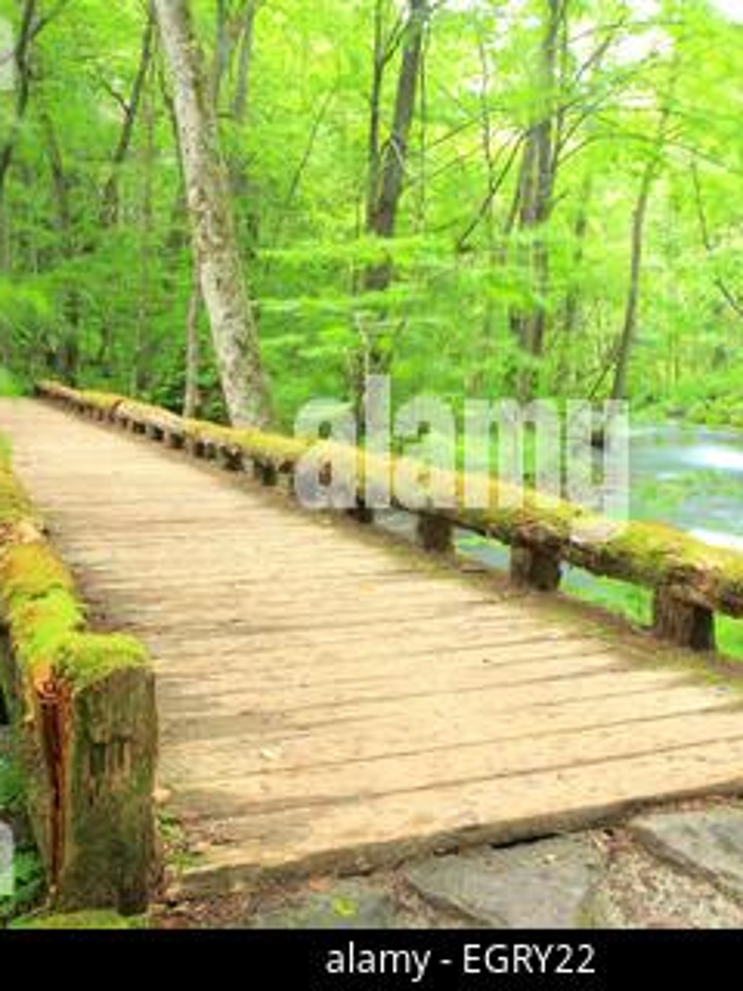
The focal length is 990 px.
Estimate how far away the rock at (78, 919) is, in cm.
263.4
